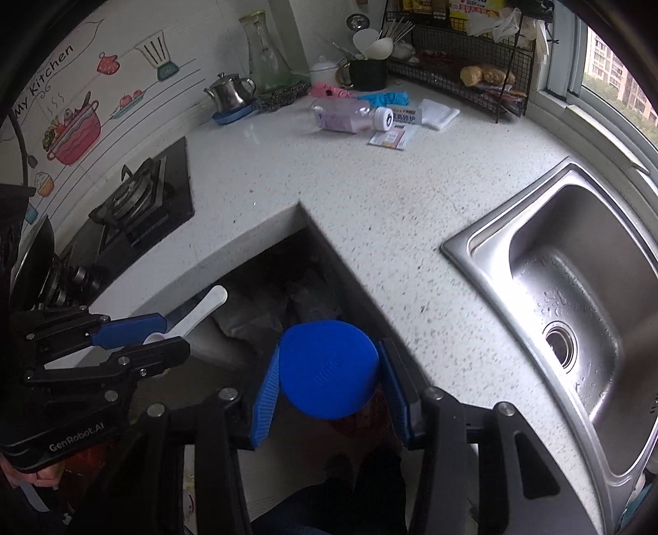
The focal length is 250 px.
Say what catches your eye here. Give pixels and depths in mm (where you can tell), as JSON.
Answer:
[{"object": "white cloth", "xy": [438, 113], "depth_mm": 340}, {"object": "sink", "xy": [576, 288]}, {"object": "gas hob", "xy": [135, 202], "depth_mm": 369}, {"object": "sachet", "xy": [391, 138], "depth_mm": 321}, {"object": "pink bottle", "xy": [346, 119], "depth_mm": 320}, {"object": "round blue lid", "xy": [327, 369], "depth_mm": 97}]

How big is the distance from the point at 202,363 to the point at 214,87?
683 millimetres

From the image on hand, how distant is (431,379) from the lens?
0.561 ft

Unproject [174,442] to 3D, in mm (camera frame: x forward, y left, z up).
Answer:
(54, 49, -51)

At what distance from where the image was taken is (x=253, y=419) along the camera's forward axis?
0.07m

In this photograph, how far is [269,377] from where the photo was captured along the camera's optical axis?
85mm

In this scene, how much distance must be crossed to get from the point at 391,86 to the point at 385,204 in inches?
16.90

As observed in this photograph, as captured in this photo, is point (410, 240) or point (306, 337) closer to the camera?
point (306, 337)

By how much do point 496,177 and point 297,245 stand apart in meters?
0.52

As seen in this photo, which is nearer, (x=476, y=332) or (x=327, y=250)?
(x=476, y=332)

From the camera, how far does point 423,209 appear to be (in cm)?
24.9

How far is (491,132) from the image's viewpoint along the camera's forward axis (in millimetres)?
311

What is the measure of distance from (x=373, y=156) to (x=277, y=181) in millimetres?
137

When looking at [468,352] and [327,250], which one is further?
[327,250]

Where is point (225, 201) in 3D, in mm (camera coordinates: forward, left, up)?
(323, 153, 113)

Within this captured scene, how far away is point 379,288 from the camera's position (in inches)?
8.51

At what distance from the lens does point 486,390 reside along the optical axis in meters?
0.15

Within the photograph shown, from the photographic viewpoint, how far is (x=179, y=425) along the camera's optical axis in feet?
0.19
